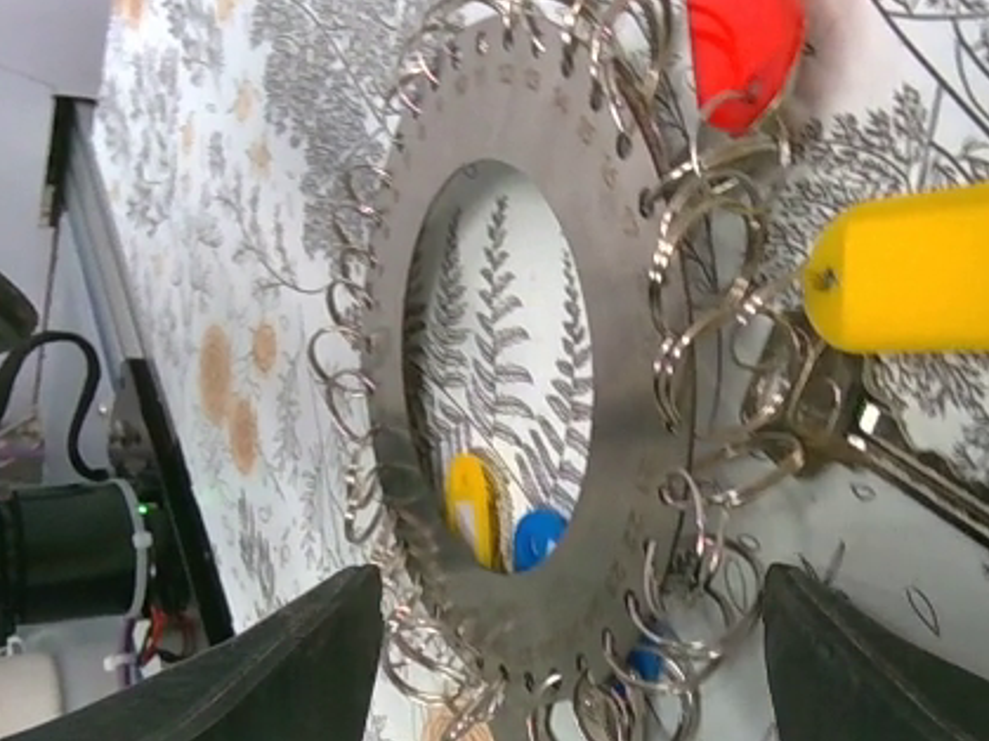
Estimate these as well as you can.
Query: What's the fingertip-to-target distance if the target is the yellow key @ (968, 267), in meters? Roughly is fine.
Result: 0.07 meters
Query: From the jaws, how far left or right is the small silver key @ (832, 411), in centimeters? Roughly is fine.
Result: 4 centimeters to the right
